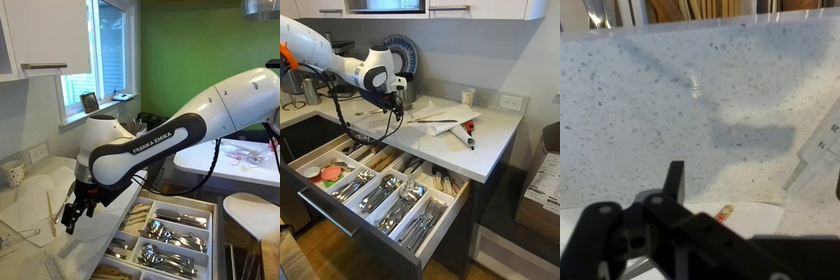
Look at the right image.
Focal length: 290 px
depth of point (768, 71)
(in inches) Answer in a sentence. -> It's 8.5 inches away.
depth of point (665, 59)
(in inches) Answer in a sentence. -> It's 7.9 inches away.
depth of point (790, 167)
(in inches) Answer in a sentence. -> It's 10.7 inches away.
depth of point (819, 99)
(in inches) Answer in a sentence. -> It's 9.3 inches away.
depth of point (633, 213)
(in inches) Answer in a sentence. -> It's 4.5 inches away.
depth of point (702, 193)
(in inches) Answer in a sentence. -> It's 10.8 inches away.
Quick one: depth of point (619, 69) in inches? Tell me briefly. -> 7.8 inches.
